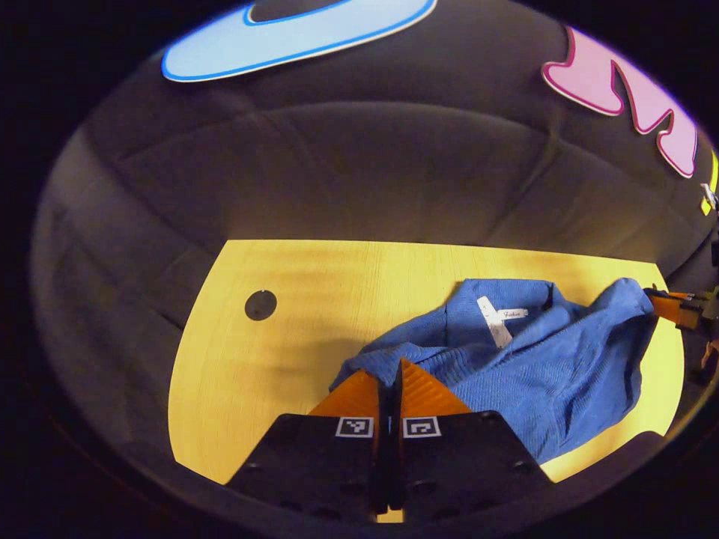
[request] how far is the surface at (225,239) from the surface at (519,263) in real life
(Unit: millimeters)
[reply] 544 mm
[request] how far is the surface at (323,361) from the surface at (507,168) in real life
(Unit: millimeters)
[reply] 356 mm
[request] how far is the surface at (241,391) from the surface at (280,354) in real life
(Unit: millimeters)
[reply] 95 mm
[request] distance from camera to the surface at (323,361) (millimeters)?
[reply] 295 mm
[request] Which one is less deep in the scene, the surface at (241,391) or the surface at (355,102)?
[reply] the surface at (355,102)
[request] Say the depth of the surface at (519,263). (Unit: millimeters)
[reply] 343 mm
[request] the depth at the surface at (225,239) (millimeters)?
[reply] 417 mm
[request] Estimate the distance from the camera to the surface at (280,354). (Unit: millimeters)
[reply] 309 mm
